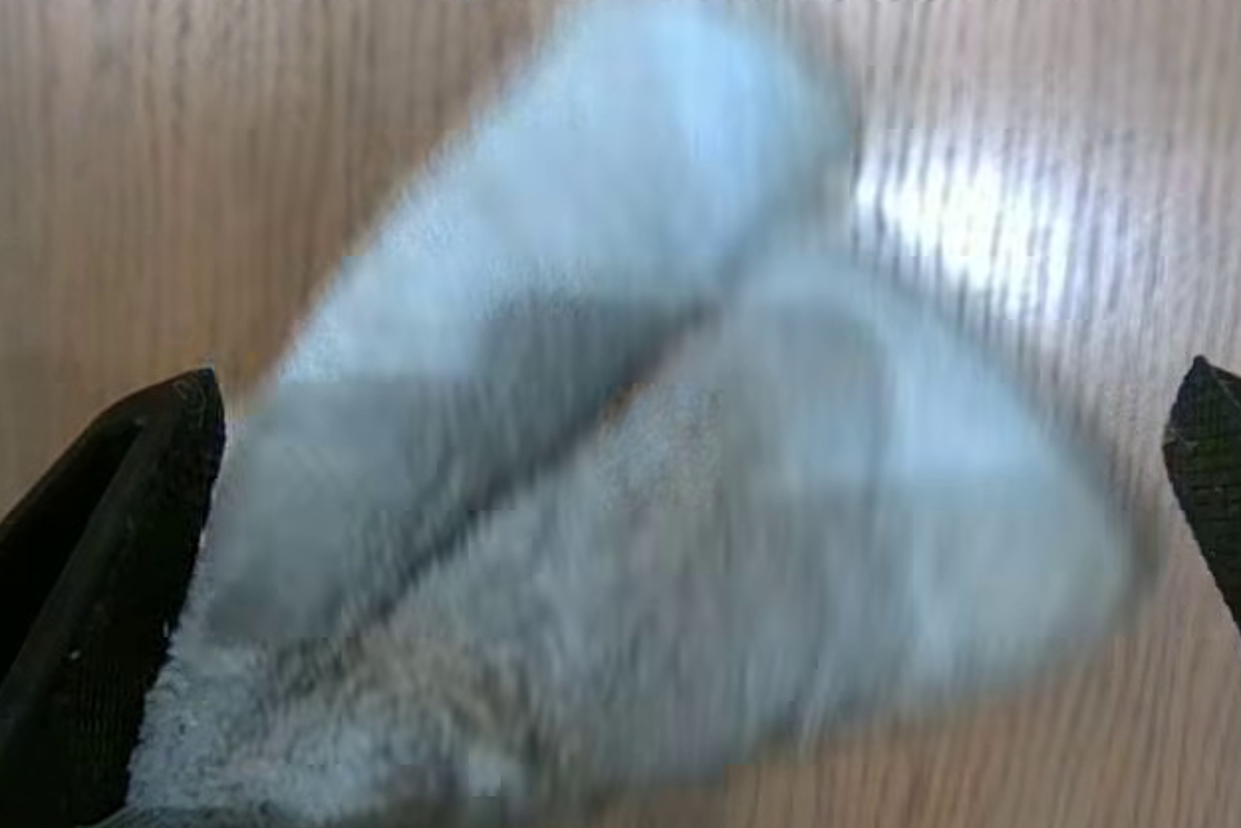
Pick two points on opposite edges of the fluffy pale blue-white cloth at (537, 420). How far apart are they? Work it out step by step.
True span ≈ 23.7 cm
Endpoints: (459, 141), (640, 786)
Span in pixels = √((640 - 459)² + (786 - 141)²) = 670 px
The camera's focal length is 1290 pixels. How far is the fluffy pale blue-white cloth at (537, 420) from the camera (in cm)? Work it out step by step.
Distance from the camera = focal length · true span / span in pixels = 1290 · 23.7 / 670 = 45.6 cm
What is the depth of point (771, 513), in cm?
44.1
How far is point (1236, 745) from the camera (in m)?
0.449
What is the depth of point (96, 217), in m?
0.447
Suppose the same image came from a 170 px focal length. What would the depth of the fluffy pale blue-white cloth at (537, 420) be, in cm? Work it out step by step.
Distance from the camera = focal length · true span / span in pixels = 170 · 23.7 / 670 = 6.0 cm
